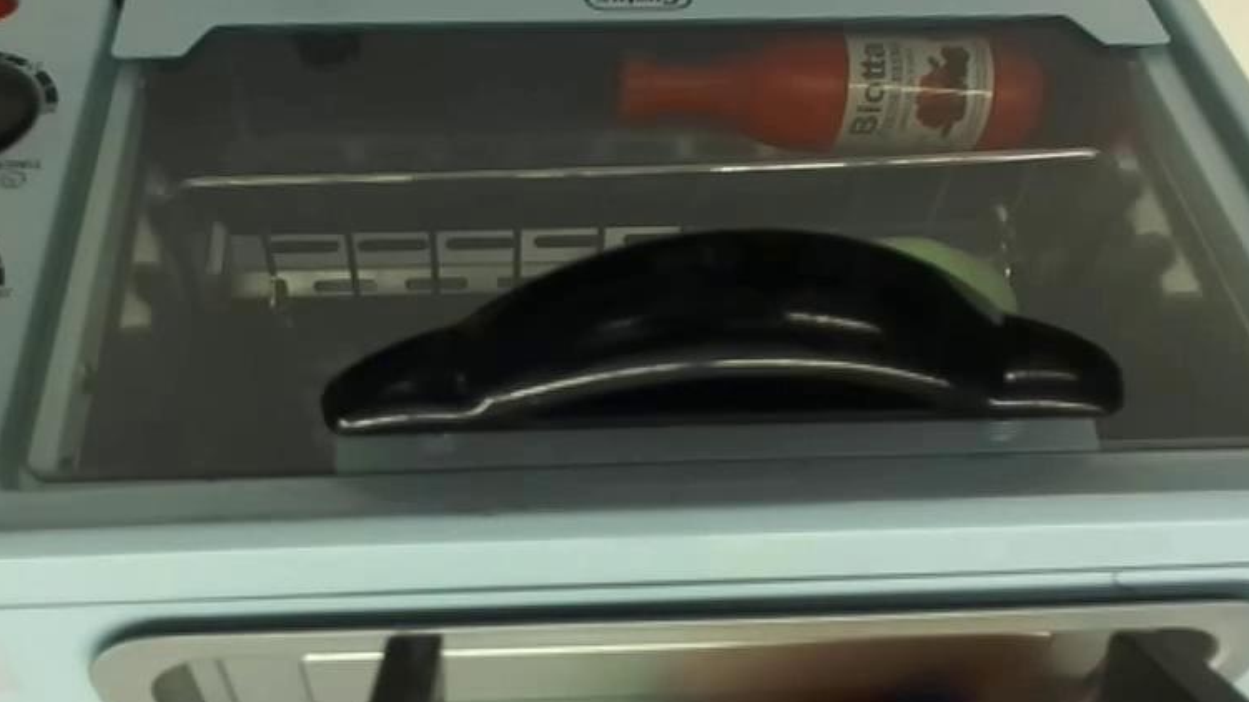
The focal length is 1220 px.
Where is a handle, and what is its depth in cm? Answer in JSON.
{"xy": [712, 325], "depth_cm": 19.3}
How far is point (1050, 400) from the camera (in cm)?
20.5
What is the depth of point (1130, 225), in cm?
26.3
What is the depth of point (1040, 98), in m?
0.28
